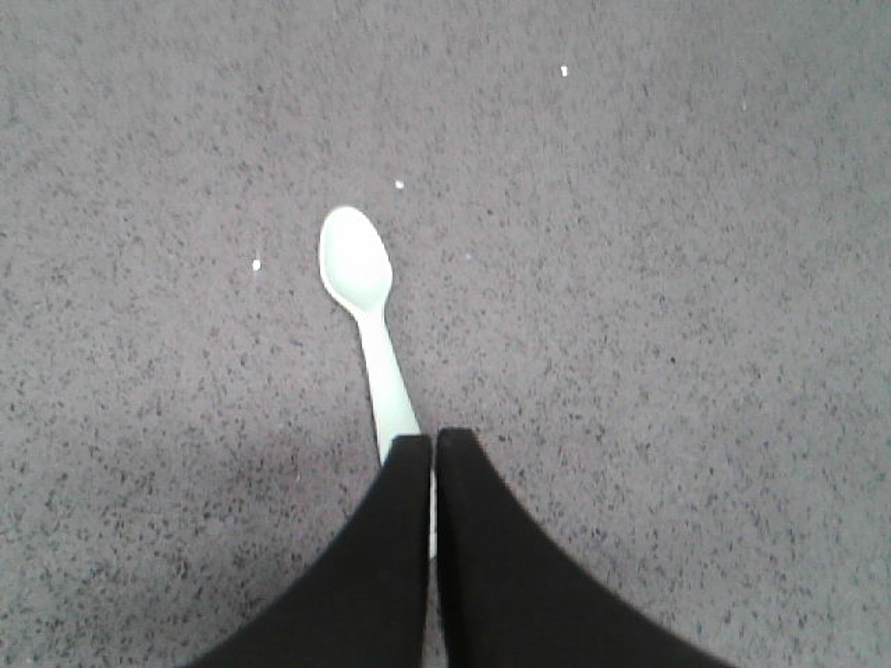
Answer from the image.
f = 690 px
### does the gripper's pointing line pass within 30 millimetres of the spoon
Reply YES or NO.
NO

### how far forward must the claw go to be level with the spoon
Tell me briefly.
Around 200 millimetres forward.

